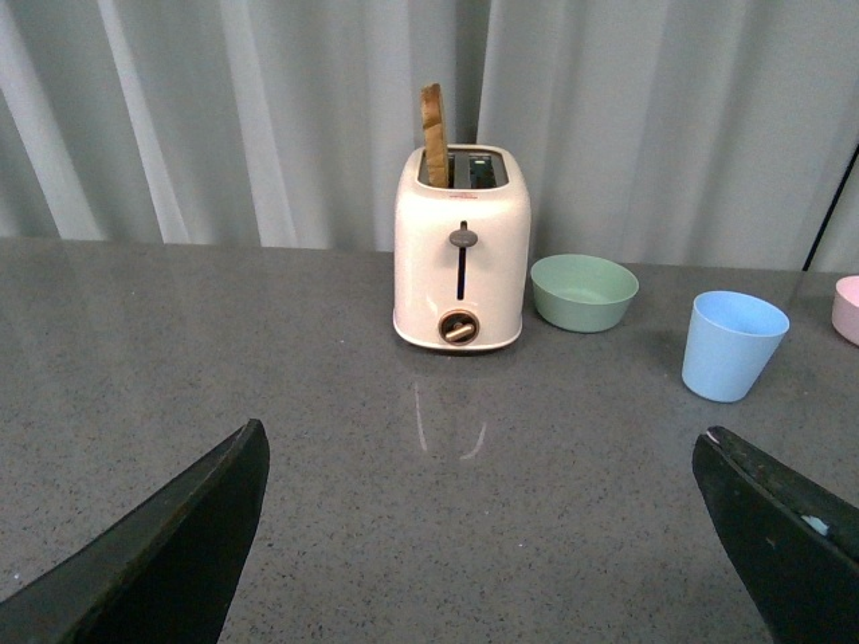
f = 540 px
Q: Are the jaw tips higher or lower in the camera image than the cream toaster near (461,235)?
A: In the camera image, the jaw tips appear lower than the cream toaster near (461,235).
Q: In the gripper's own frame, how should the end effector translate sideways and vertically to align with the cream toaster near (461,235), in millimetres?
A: Go 19 mm to the right and 93 mm down.
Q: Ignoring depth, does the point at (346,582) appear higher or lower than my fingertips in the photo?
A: In the photo, the point at (346,582) appears lower than the fingertips.
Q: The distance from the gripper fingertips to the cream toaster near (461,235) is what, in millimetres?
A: That's about 378 mm.
